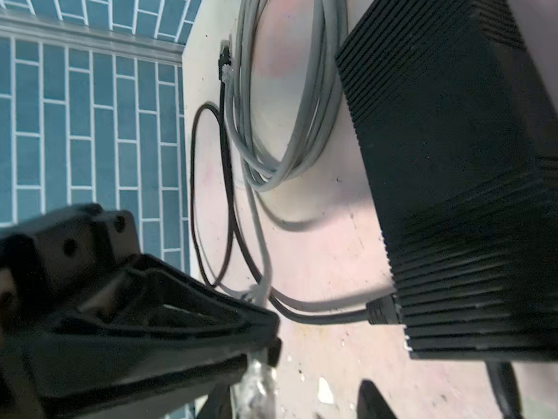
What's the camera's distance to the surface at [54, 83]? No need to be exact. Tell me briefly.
The camera is 64 cm from the surface at [54, 83].
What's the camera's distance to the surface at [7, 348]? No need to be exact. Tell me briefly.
The camera is 10 cm from the surface at [7, 348].
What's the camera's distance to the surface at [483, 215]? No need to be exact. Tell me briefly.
The camera is 10 cm from the surface at [483, 215].
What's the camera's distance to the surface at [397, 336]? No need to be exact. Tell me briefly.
The camera is 17 cm from the surface at [397, 336].
